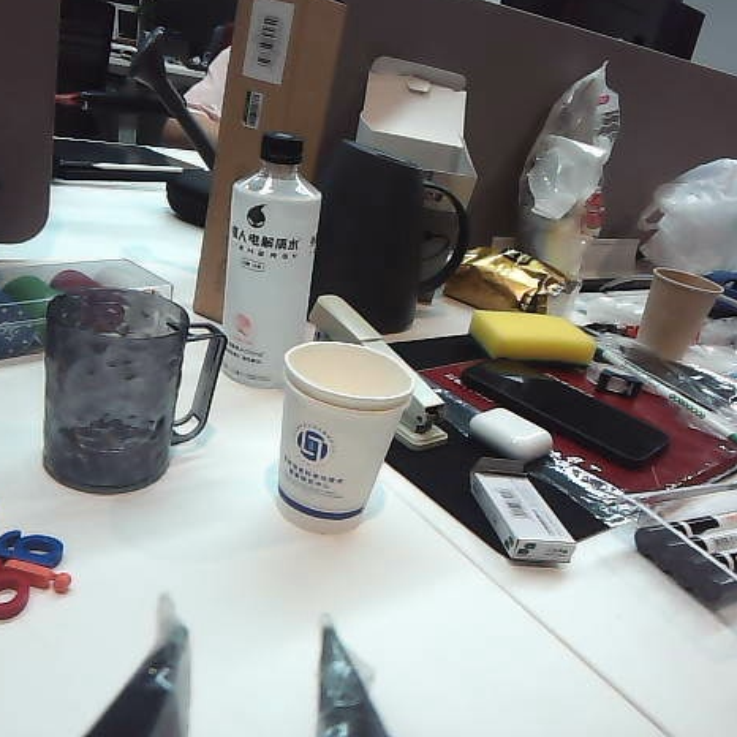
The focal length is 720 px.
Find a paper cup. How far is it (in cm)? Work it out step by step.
Pixel: (343, 434)
Edge pixels: (340, 528), (350, 345)
Size in the image = sqrt((350 - 340)**2 + (528 - 345)**2) = 183 px
True size ~ 10.7 cm
Depth = focal length * true size / size in the image = 720 * 10.7 / 183 = 42.1 cm
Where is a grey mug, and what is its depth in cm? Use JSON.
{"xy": [114, 389], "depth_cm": 38.4}
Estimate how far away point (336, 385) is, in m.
0.415
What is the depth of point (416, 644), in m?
0.349
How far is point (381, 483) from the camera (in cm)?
47.7
